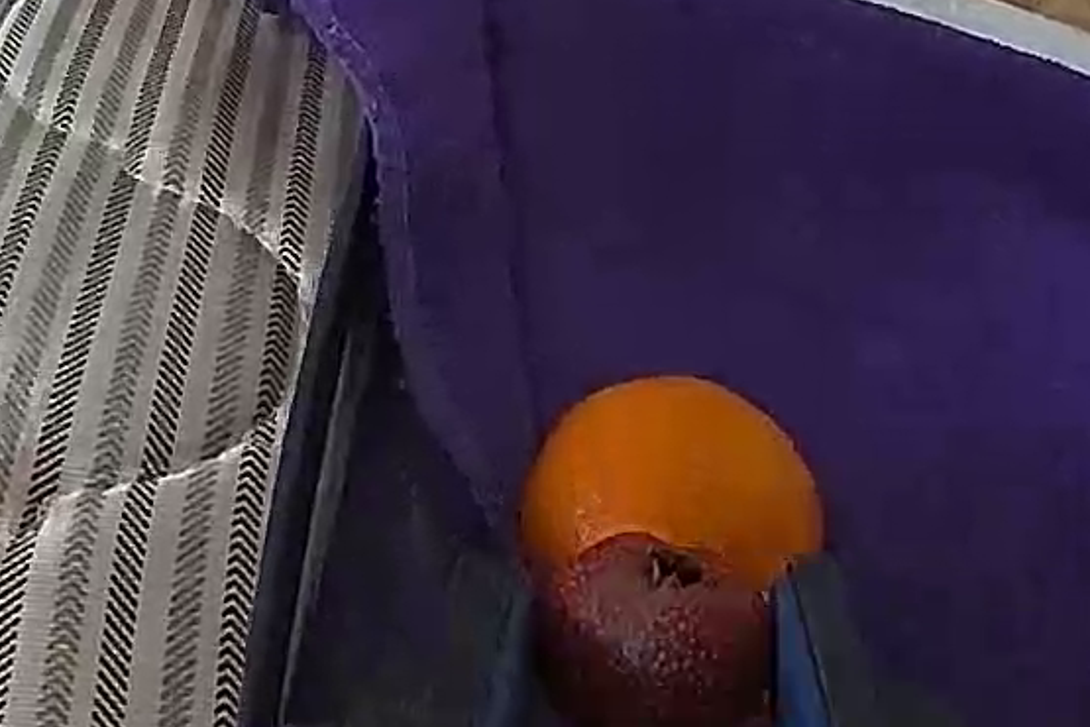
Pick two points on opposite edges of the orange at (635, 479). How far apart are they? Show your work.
Physical span ≈ 3.8 cm
Edges: (528, 477), (814, 483)
Apparent span = √((814 − 528)² + (483 − 477)²) = 286 px
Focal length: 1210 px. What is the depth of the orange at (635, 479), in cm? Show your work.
Depth = focal length × physical span / apparent span = 1210 × 3.8 / 286 = 16.1 cm
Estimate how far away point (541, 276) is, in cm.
20.4
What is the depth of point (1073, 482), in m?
0.21
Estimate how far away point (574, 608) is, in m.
0.11
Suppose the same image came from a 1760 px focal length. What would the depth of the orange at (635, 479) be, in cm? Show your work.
Depth = focal length × physical span / apparent span = 1760 × 3.8 / 286 = 23.4 cm
